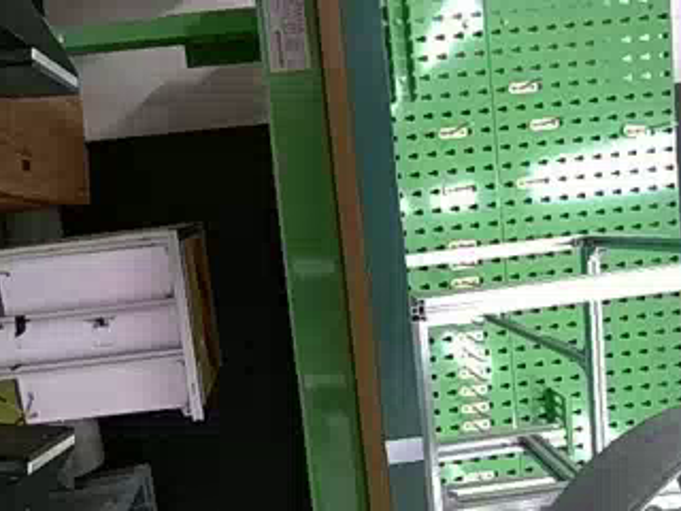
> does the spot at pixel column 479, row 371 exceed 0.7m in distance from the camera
Yes.
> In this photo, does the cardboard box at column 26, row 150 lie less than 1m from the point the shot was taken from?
Yes.
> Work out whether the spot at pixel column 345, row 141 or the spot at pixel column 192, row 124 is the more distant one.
The spot at pixel column 192, row 124.
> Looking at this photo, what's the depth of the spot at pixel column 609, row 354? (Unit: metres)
1.36m.
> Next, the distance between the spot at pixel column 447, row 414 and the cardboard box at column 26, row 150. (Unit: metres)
1.18m.
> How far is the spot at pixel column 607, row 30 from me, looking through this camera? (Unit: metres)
1.29m.
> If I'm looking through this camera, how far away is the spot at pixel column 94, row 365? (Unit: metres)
0.81m.
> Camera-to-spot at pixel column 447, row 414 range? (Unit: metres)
1.30m.
